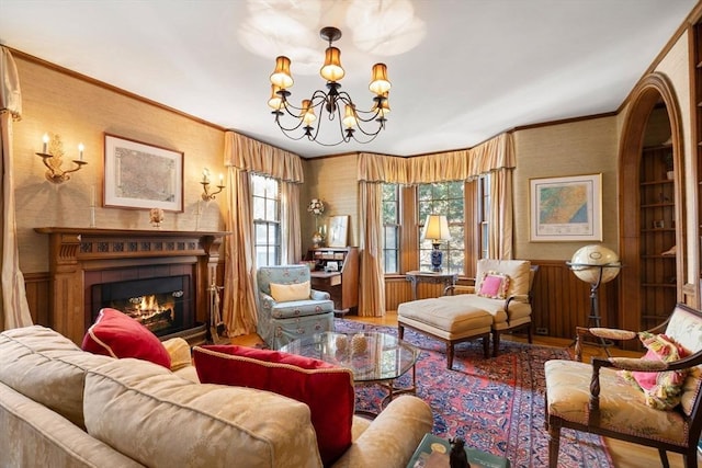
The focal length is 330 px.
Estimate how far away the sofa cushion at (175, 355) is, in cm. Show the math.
Endpoints: (173, 337), (183, 368)
Real size: about 20.5 cm
Size in the image = sqrt((183 - 173)^2 + (368 - 337)^2) = 33 px
Distance = focal length * real size / size in the image = 330 * 20.5 / 33 = 205.0 cm
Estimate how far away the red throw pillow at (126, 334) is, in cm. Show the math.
Endpoints: (82, 343), (171, 362)
Real size: about 38.6 cm
Size in the image = sqrt((171 - 82)^2 + (362 - 343)^2) = 91 px
Distance = focal length * real size / size in the image = 330 * 38.6 / 91 = 140.0 cm
